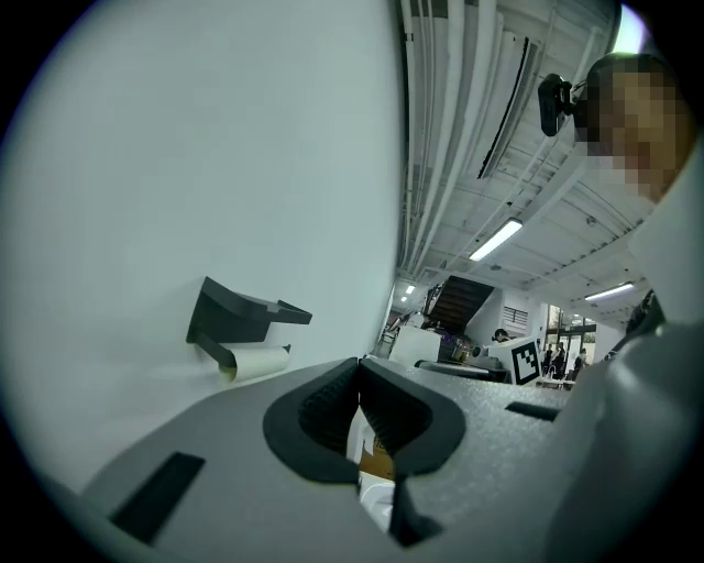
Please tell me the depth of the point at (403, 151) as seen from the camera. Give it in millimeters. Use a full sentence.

From the viewpoint of this photo, the point at (403, 151) is 1281 mm away.

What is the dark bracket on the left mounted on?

The white wall

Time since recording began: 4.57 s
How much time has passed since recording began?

4.57 s have passed since recording began.

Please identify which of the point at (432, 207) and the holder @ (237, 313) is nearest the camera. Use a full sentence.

Of the point at (432, 207) and the holder @ (237, 313), the lower depth value goes to the holder @ (237, 313).

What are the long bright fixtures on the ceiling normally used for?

Lighting the room

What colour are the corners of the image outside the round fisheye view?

Black

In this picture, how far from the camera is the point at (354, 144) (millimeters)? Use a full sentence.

The range from the camera to the point at (354, 144) is 453 mm.

